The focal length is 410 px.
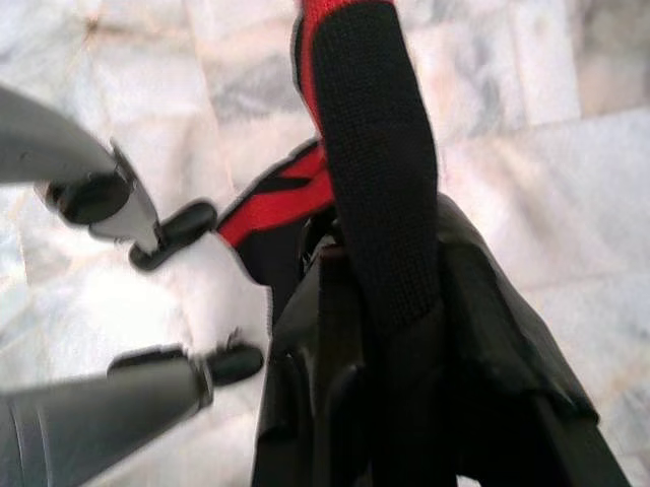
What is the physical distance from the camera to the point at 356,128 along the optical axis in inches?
2.38

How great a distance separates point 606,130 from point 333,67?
0.972 meters

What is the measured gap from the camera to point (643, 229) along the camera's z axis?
78.5cm

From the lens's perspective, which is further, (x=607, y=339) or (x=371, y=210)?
(x=607, y=339)

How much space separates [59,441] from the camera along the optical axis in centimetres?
26.3

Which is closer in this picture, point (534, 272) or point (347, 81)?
point (347, 81)

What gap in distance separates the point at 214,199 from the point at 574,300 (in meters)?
0.714

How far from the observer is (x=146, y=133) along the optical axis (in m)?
0.838

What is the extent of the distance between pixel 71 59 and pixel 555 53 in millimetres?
1026

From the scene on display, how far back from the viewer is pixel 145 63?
868mm

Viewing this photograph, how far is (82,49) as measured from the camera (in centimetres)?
88.0

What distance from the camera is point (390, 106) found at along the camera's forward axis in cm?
6.0

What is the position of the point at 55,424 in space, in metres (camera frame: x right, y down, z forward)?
(-0.176, 0.122, 0.265)

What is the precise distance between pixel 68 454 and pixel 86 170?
271mm

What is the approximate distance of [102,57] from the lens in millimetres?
875

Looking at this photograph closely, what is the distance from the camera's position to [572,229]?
787 mm

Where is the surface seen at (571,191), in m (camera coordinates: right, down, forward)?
(0.483, -0.091, 0.800)

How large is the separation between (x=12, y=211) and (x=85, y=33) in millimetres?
423

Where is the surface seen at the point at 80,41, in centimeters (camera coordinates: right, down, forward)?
(-53.0, -42.6, 88.4)

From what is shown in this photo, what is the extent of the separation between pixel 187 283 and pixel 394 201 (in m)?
0.851

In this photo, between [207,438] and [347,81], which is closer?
[347,81]
